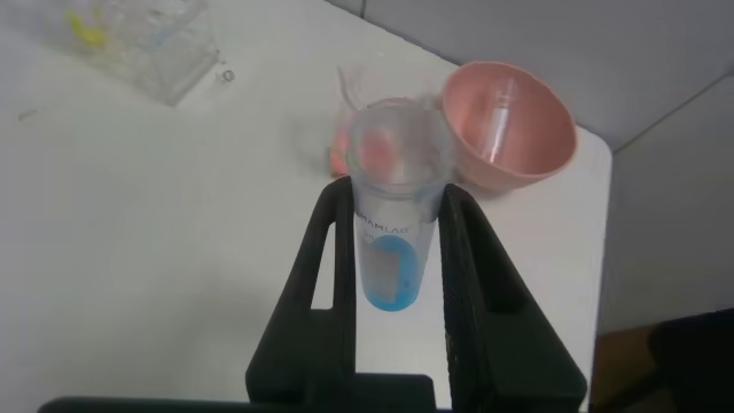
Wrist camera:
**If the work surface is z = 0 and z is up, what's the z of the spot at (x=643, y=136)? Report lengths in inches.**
It's 1.2in up.

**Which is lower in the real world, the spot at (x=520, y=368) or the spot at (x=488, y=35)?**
The spot at (x=488, y=35) is lower.

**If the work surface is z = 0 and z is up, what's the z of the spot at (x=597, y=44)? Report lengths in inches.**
Its height is 4.1in.

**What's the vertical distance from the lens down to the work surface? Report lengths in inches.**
It's 12.9in up.

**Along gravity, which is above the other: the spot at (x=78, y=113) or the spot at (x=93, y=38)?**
The spot at (x=93, y=38) is higher.

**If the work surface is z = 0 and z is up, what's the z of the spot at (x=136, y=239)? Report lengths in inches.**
It's 0.0in up.

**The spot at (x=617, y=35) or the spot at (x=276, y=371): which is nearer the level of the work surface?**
The spot at (x=617, y=35) is lower.

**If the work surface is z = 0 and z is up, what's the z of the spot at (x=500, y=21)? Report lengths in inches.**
It's 3.1in up.

